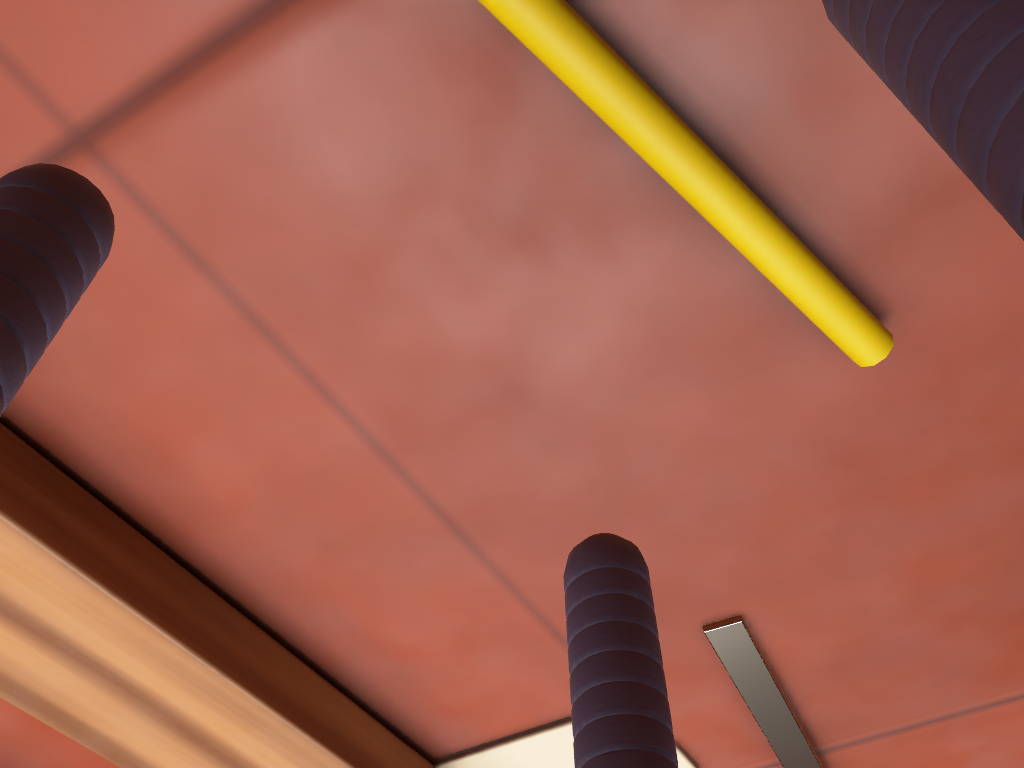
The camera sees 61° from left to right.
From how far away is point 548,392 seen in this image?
0.334m

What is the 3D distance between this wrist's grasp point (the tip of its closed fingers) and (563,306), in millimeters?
170

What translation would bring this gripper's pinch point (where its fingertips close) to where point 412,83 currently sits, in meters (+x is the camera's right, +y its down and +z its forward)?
(-0.029, -0.072, 0.119)

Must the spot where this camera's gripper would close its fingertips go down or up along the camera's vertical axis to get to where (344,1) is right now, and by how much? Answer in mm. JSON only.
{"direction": "up", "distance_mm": 90}

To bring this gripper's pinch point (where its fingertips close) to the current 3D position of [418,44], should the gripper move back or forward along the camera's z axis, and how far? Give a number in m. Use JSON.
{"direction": "forward", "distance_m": 0.111}

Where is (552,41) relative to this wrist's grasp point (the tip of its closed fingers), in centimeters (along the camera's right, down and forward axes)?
(1.1, -7.6, 9.6)

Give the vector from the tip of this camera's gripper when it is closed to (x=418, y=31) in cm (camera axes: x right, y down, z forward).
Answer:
(-2.6, -8.4, 10.9)

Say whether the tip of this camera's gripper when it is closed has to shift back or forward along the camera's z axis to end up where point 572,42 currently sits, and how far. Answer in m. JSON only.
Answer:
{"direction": "forward", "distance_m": 0.096}

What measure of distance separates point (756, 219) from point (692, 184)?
0.025 metres

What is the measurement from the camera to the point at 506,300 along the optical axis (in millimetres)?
307

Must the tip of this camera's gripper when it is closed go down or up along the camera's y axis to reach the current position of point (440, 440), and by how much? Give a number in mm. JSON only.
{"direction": "down", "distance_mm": 39}

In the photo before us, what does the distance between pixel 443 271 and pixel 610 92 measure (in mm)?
86

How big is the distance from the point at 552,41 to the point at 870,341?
151mm

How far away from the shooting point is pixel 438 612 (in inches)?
16.55

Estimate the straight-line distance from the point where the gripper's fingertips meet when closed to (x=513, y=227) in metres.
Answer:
0.153

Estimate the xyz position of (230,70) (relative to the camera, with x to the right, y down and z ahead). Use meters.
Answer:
(-0.082, -0.092, 0.256)

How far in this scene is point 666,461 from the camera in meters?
0.358

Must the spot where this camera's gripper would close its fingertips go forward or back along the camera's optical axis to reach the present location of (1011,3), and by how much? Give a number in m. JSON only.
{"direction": "back", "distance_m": 0.070}

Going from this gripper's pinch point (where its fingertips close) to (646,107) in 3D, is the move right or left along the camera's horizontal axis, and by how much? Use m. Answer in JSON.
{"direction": "right", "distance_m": 0.039}

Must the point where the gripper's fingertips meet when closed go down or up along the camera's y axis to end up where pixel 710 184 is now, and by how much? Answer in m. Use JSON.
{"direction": "up", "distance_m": 0.044}
